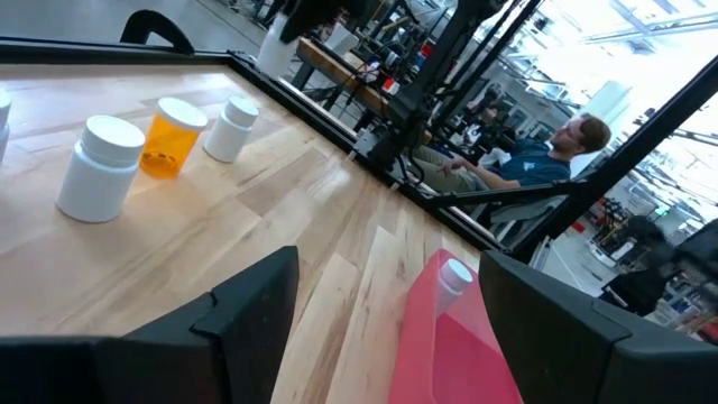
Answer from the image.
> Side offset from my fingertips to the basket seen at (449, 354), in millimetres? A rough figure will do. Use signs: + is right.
+88
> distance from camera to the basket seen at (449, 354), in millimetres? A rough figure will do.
407
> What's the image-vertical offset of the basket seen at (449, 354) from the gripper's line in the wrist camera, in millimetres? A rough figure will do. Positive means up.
-241
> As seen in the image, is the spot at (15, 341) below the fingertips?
yes
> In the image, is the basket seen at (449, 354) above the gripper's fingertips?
no
